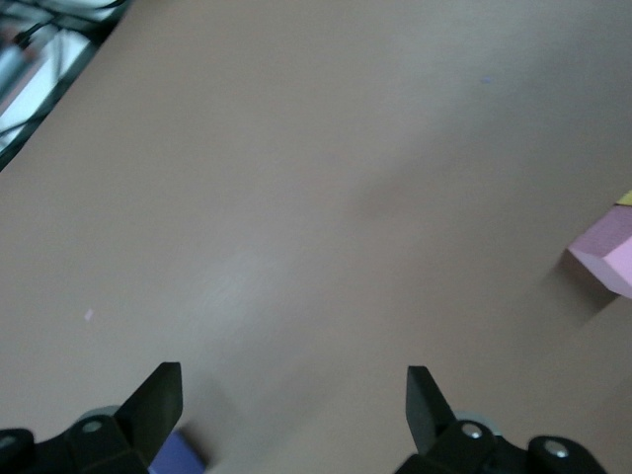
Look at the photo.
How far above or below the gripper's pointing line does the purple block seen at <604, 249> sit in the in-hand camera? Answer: Up by 4.0cm
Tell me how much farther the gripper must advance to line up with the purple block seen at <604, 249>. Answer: Around 17.1cm
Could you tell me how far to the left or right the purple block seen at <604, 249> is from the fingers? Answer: Right by 25.9cm
